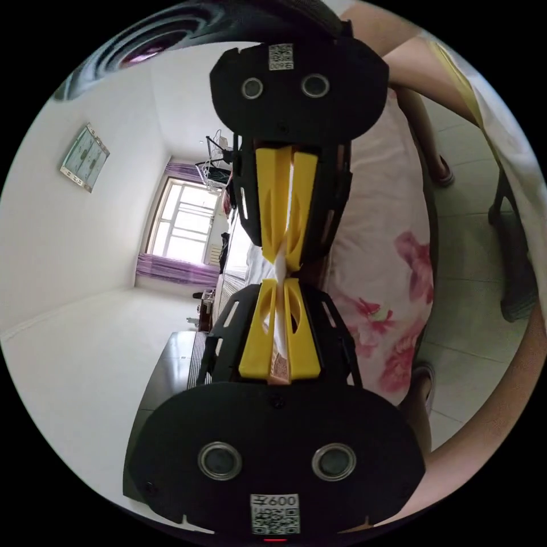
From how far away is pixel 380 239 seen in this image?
17.6cm

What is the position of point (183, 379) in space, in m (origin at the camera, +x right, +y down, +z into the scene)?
(-0.917, 0.982, 1.258)

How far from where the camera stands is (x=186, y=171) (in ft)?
12.092

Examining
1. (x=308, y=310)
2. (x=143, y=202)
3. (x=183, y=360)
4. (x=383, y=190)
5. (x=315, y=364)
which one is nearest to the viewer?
(x=315, y=364)

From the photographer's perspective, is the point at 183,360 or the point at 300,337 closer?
the point at 300,337

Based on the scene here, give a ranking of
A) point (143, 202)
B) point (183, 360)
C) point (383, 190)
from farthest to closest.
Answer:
point (143, 202) → point (183, 360) → point (383, 190)

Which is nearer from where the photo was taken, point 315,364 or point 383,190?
point 315,364

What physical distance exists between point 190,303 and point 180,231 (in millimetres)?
2115

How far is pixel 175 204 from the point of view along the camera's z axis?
394.0 cm

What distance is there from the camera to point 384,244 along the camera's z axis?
17.3 cm

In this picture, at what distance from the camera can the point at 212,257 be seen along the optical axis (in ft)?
14.672

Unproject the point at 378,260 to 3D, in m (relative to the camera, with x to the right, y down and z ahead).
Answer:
(0.124, -0.024, 0.176)

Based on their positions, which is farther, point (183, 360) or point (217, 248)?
point (217, 248)

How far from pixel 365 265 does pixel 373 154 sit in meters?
0.173

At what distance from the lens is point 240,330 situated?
0.263ft

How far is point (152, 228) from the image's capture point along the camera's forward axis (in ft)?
12.177

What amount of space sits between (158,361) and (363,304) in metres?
2.172

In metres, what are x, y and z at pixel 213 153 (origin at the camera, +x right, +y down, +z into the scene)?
(-1.376, -2.744, 2.755)

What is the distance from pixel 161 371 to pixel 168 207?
14.639 feet

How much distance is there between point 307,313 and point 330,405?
5.2cm

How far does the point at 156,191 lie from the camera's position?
11.450 feet

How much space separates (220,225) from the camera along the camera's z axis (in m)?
4.409

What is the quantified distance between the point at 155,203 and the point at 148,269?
1.913 meters
